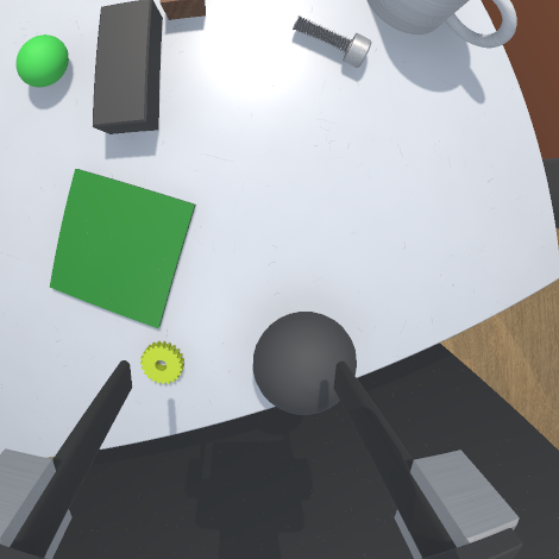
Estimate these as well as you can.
Prompt: which way to nudge the arm for the gear at pixel (165,356), left or right
Response: Left.

Prompt: If I wanted my jaws lined up with the ball at pixel (42,61), how far would I slide sideways? A rough figure will do.
Response: Left by 128 mm.

Prompt: What two moves in the plane perpendicular to the gripper's axis would put the TCP in line with the block at pixel (127,68)? A rough figure will do.
Response: Left by 65 mm, then up by 160 mm.

Prompt: Alignment to the bolt at pixel (352,46), two components please: lateral and vertical. A rough figure will do.
Response: Right by 76 mm, then up by 178 mm.

Prompt: How far must the arm move sideways so the gripper is aligned with the ball at pixel (302,362)? A rough figure will do.
Response: Right by 38 mm.

